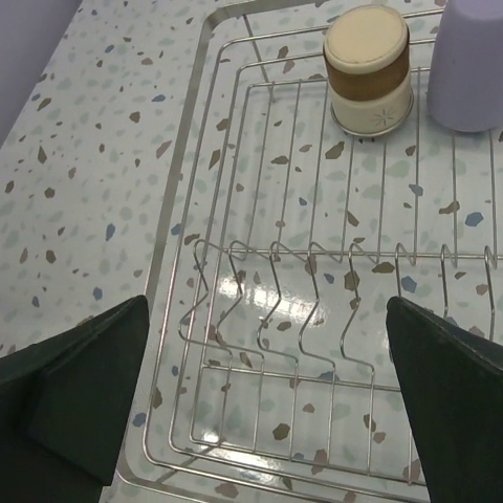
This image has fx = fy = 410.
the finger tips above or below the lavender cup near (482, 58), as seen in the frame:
below
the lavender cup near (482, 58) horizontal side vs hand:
right
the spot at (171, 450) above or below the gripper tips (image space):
below
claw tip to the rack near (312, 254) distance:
243 mm
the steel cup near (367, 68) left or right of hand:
right
